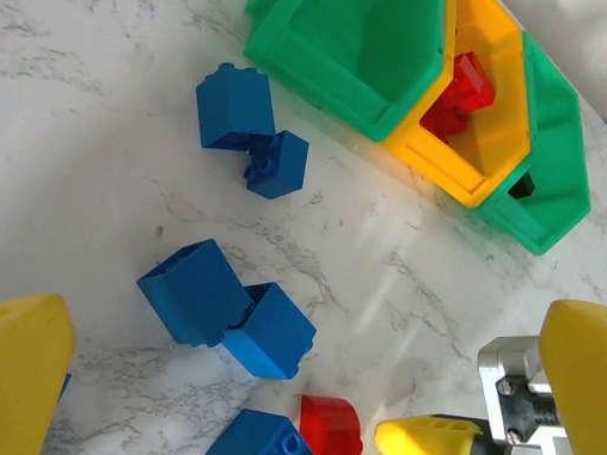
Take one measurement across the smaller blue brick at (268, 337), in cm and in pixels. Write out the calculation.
Actual size ≈ 4.6 cm
Edge pixels: (252, 373), (288, 298)
Size in pixels = √((288 - 252)² + (373 - 298)²) = 83 px
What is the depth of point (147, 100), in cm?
25.9
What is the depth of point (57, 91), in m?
0.228
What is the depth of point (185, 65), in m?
0.281
